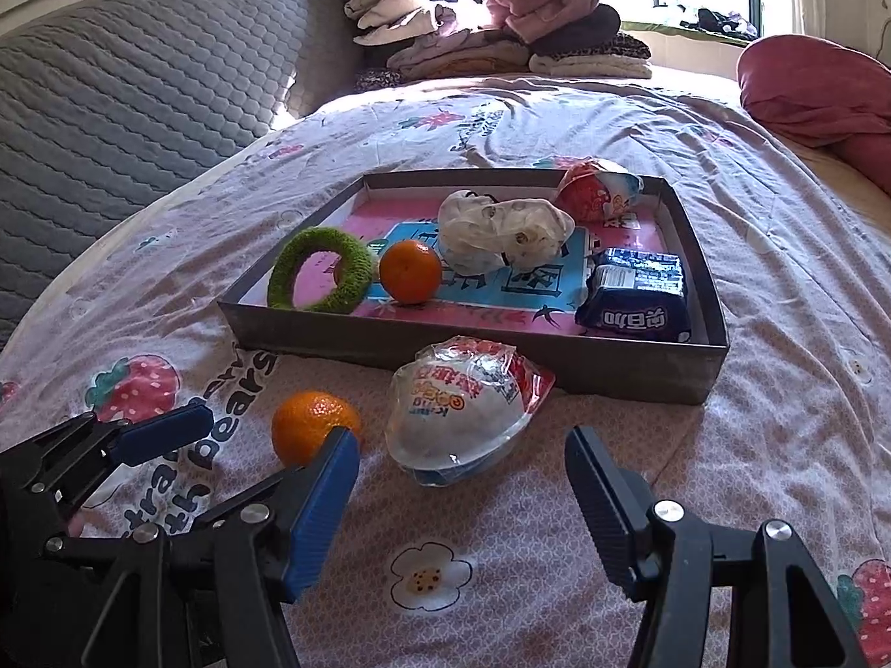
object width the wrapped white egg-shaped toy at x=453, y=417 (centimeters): 4.9
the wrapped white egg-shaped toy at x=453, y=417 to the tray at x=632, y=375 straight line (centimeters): 9.3
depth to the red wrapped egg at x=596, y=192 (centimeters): 27.7
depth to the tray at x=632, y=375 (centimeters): 17.2
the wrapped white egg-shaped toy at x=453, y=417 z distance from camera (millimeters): 127
